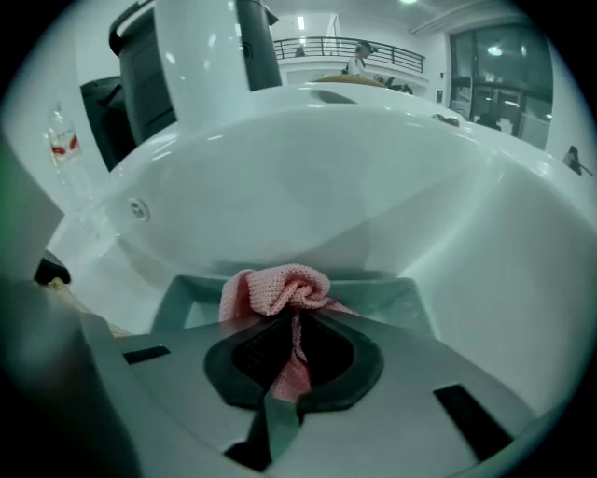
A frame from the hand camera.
Q1. is the camera less than 46 mm away from the point at (409, 246)
Return a boolean.
A1. False

Q2. Tell me the distance from the viewpoint to the point at (207, 185). Answer in mm. Tell me briefly.
A2. Roughly 74 mm from the viewpoint.

Q3. Tell me the distance from the viewpoint to the point at (176, 248). Answer in mm. Tell me briefly.
A3. Roughly 112 mm from the viewpoint.

